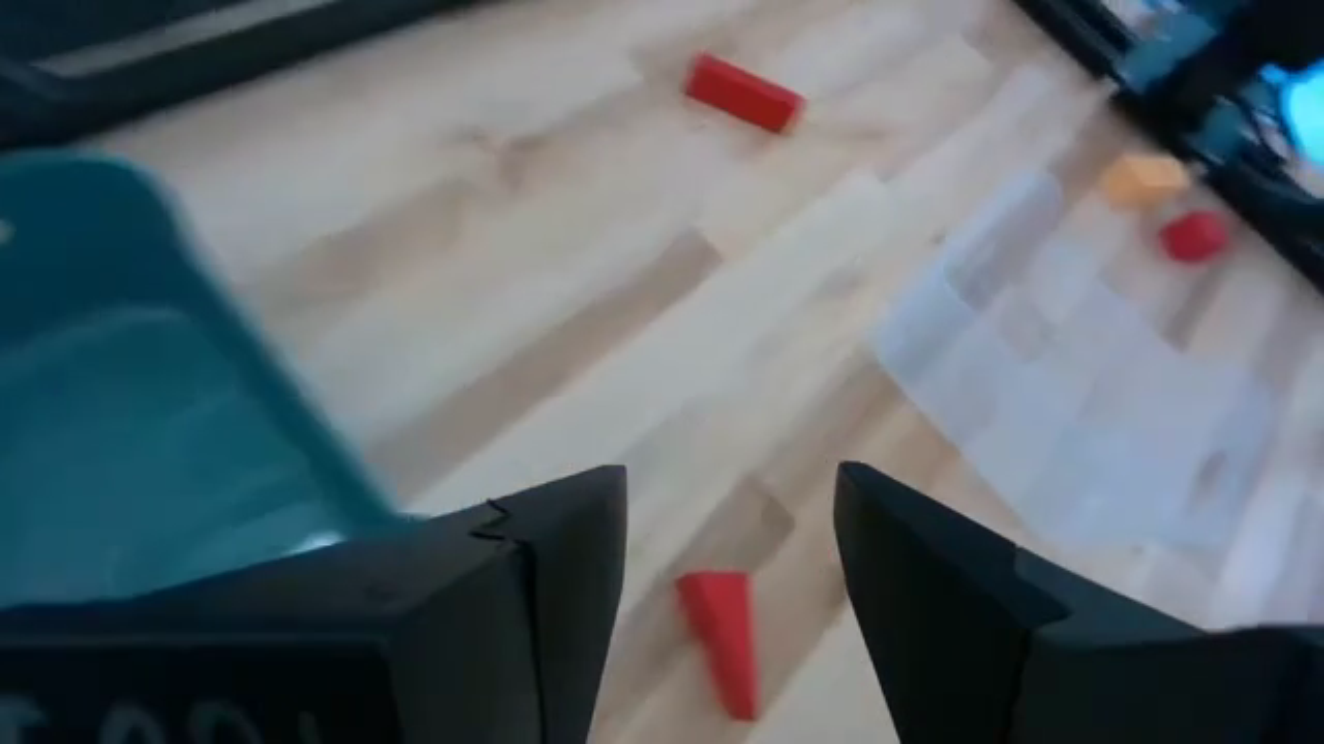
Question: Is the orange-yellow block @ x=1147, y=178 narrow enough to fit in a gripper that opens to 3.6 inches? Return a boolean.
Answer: True

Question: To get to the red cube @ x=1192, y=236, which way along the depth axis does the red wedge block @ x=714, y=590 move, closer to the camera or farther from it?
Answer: farther

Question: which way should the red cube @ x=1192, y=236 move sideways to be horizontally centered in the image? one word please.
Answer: left

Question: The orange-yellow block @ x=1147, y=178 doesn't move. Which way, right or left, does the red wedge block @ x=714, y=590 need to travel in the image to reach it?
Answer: right

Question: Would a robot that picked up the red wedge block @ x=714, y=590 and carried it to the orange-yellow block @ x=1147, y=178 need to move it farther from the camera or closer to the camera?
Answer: farther

